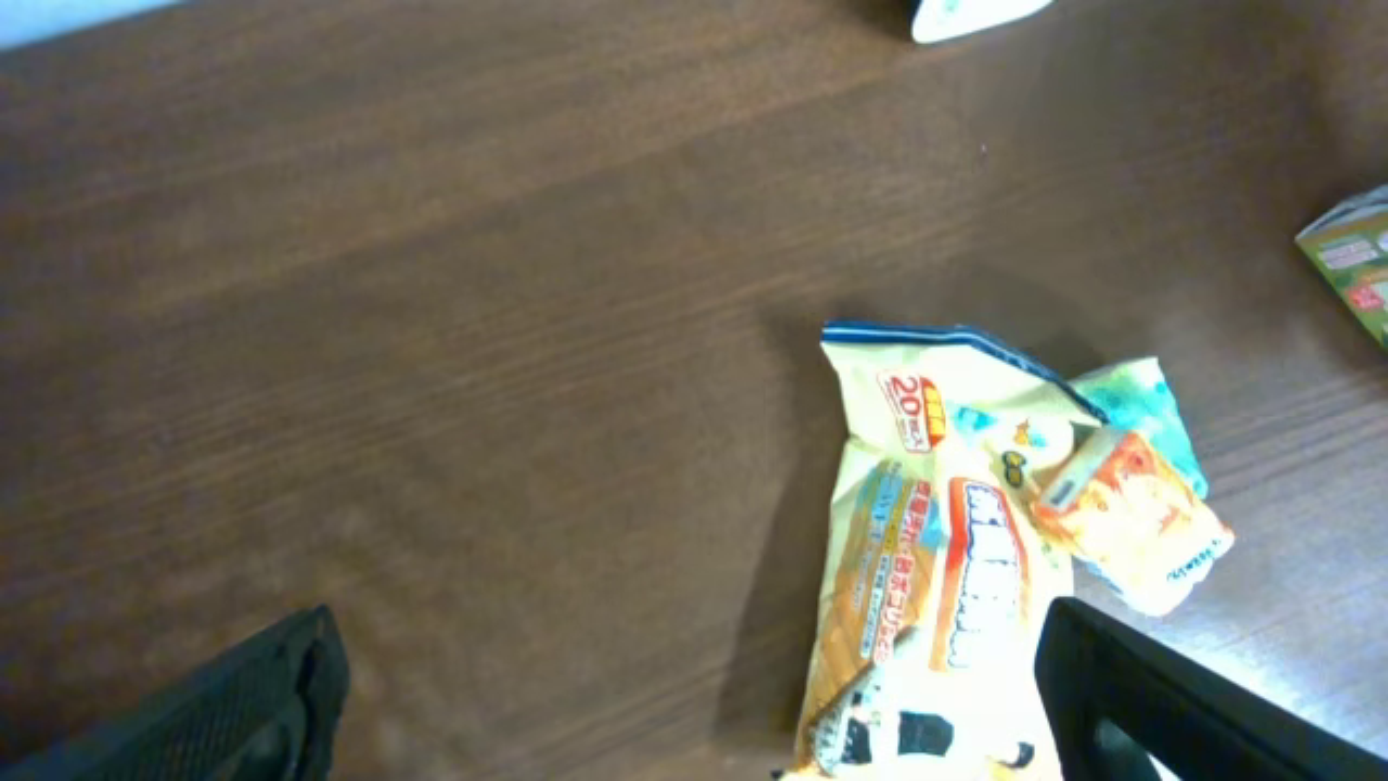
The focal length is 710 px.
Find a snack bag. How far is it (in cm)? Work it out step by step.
Location: (1120, 510)
Opposite edges: (1070, 462), (1197, 580)
Apparent size = sqrt((1197 - 1070)^2 + (580 - 462)^2) = 173 px
Real size: about 7.4 cm
Distance from the camera = focal length * real size / apparent size = 710 * 7.4 / 173 = 30.4 cm
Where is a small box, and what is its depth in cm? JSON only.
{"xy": [1341, 239], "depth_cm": 37.5}
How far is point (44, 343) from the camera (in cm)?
33.3
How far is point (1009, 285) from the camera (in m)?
0.368
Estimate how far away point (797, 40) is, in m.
0.373
